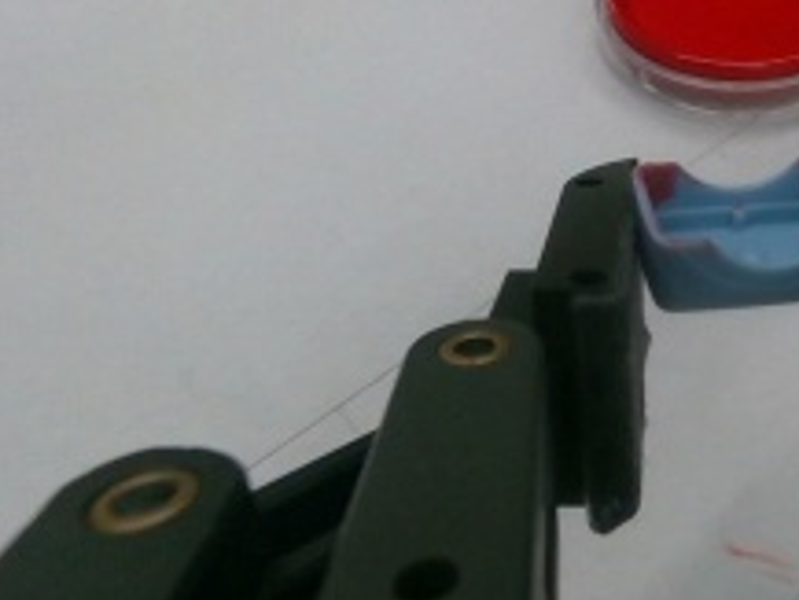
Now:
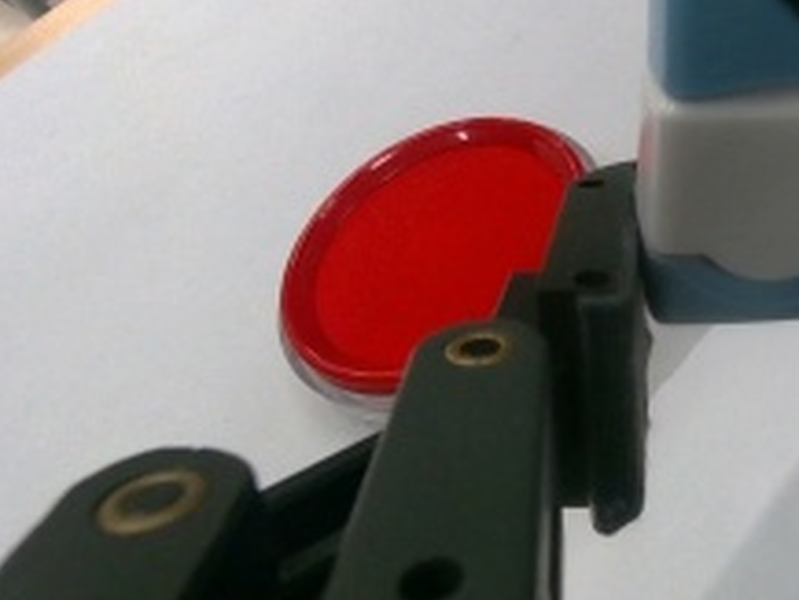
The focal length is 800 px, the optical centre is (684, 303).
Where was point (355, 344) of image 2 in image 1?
[677, 40]
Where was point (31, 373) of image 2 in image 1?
[320, 16]
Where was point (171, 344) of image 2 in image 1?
[462, 21]
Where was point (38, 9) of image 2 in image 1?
out of view
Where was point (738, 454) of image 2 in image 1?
out of view
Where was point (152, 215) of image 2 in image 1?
out of view
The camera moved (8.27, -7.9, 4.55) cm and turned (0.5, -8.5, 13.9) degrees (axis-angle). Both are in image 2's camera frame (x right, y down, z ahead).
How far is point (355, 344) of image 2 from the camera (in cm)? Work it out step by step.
Same point in image 1: (677, 40)
Lens distortion: small
With the camera's turn undone = (677, 40) rotated by (-0.5, 8.5, -13.9) degrees = (732, 42)
Disparity in x = 732 - 355 = 377 px
Pixels from centre = 732 - 684 = 48 px
Depth = (focal length * move right - pixels from centre * move ahead) / disparity = (800 * 8.27 - 48 * 4.55) / 377 = (6616 - 218.4) / 377 = 6397.6 / 377 = 17.0 cm
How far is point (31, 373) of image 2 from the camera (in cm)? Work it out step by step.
Same point in image 1: (320, 16)
Lens distortion: too large to triangulate
Estimated depth ~ 21.0 cm
